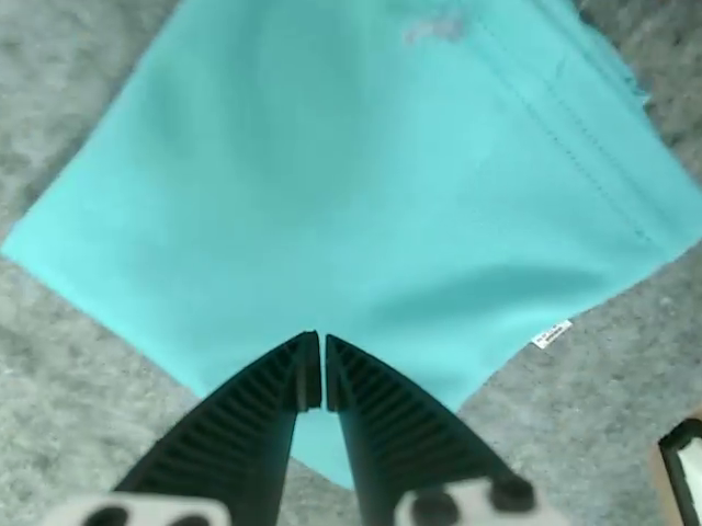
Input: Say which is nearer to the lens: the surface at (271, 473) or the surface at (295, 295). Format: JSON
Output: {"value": "surface at (271, 473)"}
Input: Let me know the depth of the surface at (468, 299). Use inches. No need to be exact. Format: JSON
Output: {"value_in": 7}
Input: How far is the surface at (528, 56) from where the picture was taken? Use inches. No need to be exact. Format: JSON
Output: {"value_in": 6}
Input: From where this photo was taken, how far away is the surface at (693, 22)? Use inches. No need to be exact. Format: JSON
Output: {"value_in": 6}
